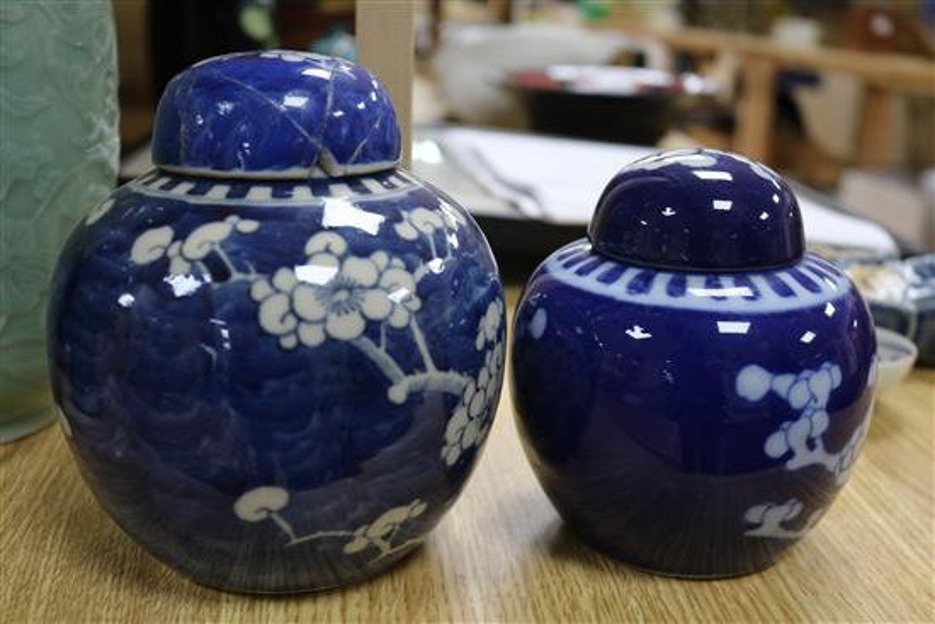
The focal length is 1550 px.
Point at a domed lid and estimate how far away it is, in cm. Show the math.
Pixel: (276, 118)
Edges: (157, 118), (395, 119)
Size in pixels = sqrt((395 - 157)^2 + (119 - 118)^2) = 238 px
Real size: about 9.7 cm
Depth = focal length * real size / size in pixels = 1550 * 9.7 / 238 = 63.2 cm
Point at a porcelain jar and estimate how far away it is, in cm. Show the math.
Pixel: (279, 332)
Edges: (274, 51), (279, 587)
Size in pixels = sqrt((279 - 274)^2 + (587 - 51)^2) = 536 px
Real size: about 21.6 cm
Depth = focal length * real size / size in pixels = 1550 * 21.6 / 536 = 62.5 cm
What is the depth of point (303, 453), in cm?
61.5
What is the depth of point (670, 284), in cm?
66.4
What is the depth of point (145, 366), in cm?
60.8
